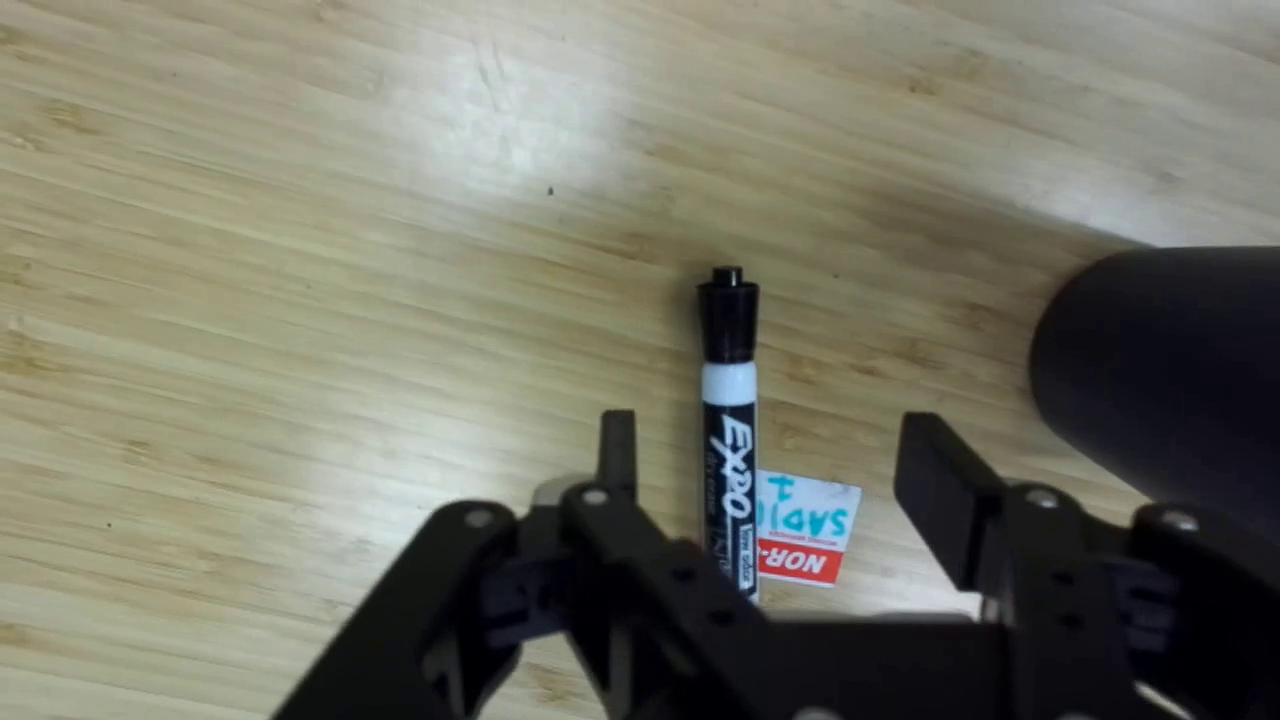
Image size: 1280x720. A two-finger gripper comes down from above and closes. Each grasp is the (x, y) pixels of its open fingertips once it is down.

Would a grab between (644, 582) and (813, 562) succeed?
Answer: No

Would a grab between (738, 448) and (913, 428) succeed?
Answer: No

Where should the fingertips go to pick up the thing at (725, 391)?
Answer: [[664, 425], [781, 417]]

